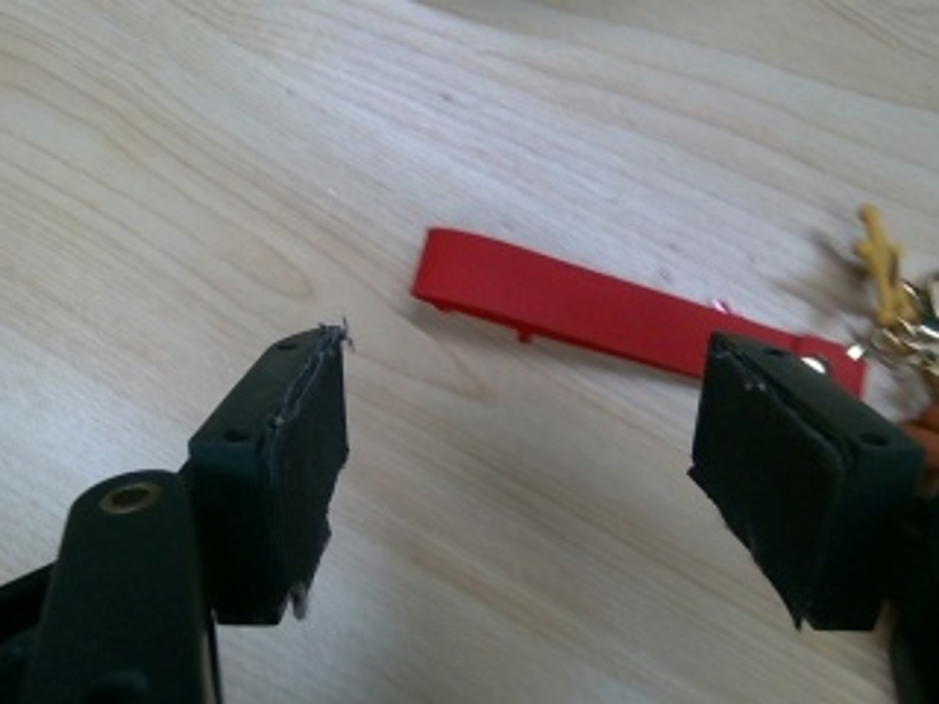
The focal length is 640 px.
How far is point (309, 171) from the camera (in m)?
0.159
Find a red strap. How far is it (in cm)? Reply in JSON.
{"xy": [485, 277], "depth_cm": 14.2}
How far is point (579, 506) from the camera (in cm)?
14.8
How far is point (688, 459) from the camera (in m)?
0.150
